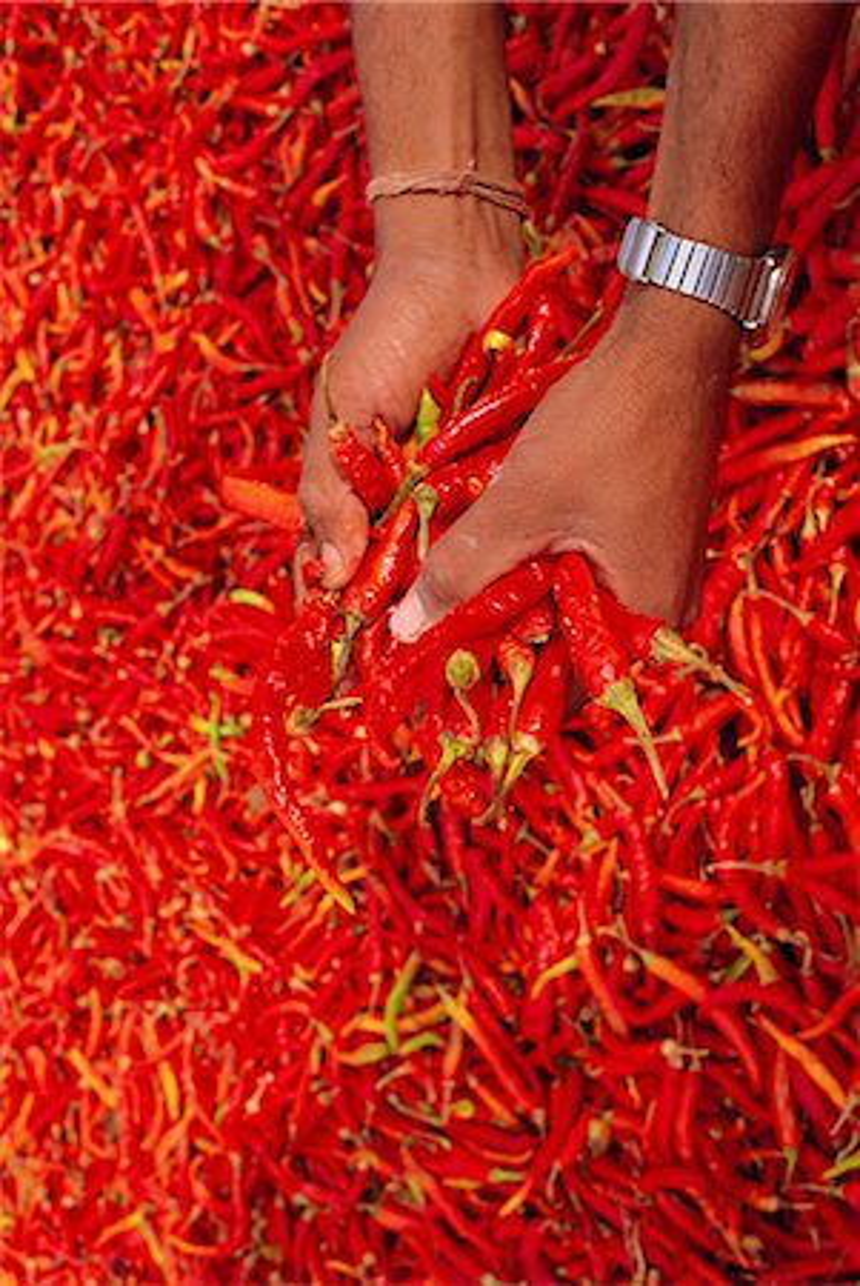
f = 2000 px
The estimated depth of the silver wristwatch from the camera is 69.7 cm.
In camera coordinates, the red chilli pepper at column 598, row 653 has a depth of 67.0 cm.
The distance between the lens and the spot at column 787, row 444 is 87.0 cm.
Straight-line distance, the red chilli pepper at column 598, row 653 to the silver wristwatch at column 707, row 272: 14.1 cm.
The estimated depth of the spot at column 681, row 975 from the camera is 90.0 cm.
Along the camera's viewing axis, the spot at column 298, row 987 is 104.4 cm out.
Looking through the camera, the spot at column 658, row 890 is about 90.7 cm away.
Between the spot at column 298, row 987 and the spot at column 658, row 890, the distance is 23.0 cm.
